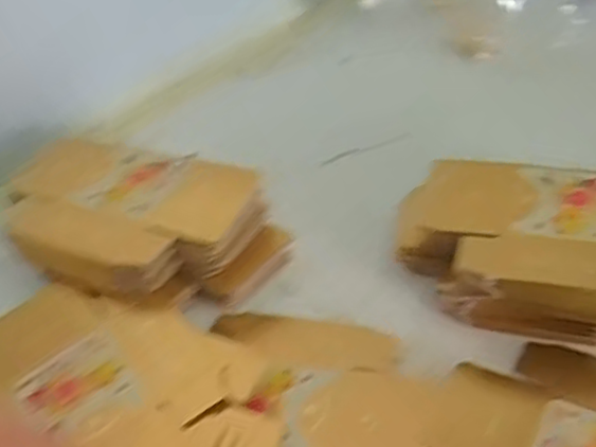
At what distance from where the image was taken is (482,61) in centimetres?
74.1

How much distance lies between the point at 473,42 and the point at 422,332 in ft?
1.21

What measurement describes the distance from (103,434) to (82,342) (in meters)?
0.07

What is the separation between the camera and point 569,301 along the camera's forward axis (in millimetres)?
441

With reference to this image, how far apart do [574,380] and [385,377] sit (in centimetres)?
11.5

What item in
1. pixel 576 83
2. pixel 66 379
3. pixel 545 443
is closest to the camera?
pixel 545 443

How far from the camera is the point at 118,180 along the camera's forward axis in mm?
555

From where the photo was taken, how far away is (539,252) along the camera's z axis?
0.45 m

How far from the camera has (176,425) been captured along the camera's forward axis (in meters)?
0.43

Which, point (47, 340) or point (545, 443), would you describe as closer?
point (545, 443)

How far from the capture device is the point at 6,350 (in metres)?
0.50

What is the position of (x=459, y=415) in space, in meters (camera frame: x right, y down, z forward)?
(0.092, 0.108, 0.421)

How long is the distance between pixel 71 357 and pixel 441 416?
229mm

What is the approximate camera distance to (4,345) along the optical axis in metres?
0.50

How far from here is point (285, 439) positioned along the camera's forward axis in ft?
1.39

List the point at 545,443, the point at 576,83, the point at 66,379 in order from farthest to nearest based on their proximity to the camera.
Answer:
the point at 576,83, the point at 66,379, the point at 545,443

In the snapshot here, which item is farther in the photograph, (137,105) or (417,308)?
(137,105)

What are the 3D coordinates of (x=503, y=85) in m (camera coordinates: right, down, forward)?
(0.205, -0.138, 0.741)

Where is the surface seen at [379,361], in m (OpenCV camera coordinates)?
(0.050, 0.085, 0.462)

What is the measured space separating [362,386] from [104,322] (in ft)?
0.56

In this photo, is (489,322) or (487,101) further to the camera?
(487,101)

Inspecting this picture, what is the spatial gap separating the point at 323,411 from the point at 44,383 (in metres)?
0.17

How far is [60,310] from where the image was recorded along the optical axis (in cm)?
51.3
